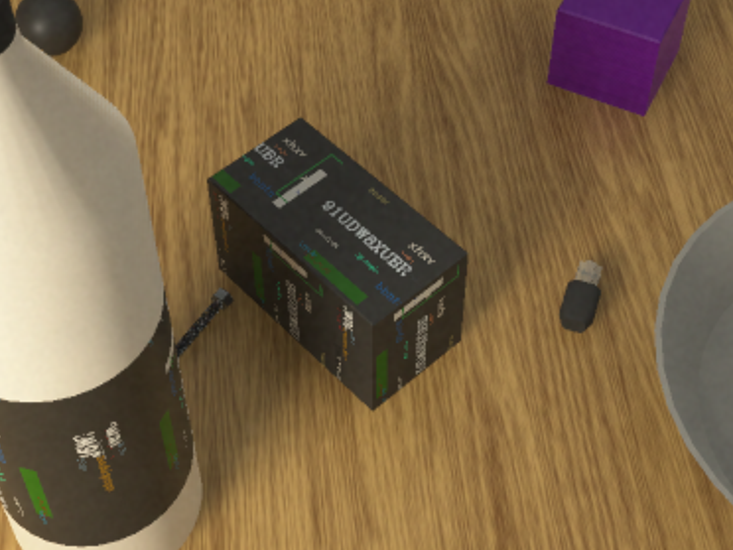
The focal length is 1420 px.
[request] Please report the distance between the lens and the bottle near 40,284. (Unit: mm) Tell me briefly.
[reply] 459 millimetres or so.
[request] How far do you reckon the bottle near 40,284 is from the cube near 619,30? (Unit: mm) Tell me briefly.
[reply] approx 413 millimetres
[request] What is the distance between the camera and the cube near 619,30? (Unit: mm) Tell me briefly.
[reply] Maybe 764 millimetres.
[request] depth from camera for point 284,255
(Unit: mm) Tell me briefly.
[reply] The depth is 662 millimetres.
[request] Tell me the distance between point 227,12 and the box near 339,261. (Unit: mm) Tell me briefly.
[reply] About 268 millimetres, straight-line.
